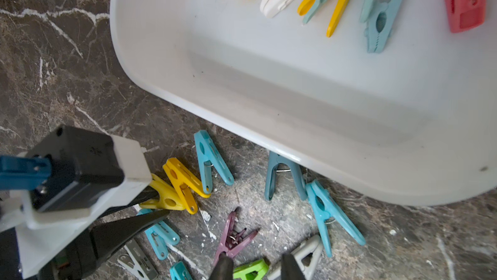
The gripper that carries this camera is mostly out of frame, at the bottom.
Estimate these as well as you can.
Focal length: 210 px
the green clothespin seen at x=251, y=271 lateral position vs fingertips: 0.5 centimeters to the left
the grey clothespin seen at x=133, y=261 left/right of gripper: Left
the yellow clothespin seen at x=184, y=181 lateral offset relative to the gripper: 7.1 centimeters to the left
vertical error from the gripper's centerline to the green clothespin seen at x=251, y=271, wrist view: 9.4 centimeters down
end effector to the yellow clothespin seen at x=184, y=181 axial: 10.9 centimeters
